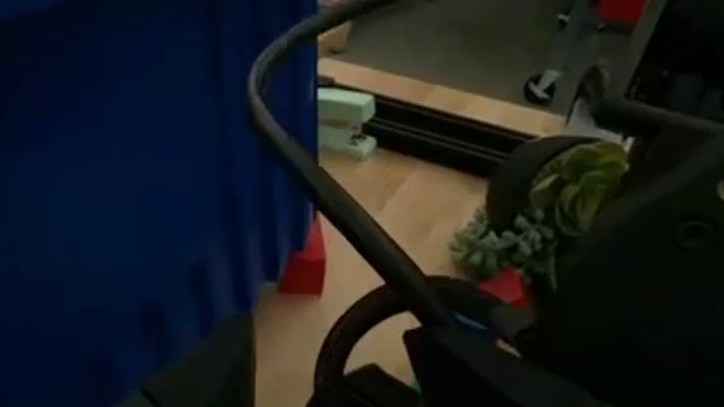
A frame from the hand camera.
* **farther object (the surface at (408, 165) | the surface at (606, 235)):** surface at (408, 165)
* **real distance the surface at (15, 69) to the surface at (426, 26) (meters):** 3.138
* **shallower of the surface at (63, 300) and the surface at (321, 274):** surface at (63, 300)
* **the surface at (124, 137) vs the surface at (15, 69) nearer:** surface at (15, 69)
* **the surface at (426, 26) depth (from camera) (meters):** 3.135
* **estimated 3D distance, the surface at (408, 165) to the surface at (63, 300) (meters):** 0.418
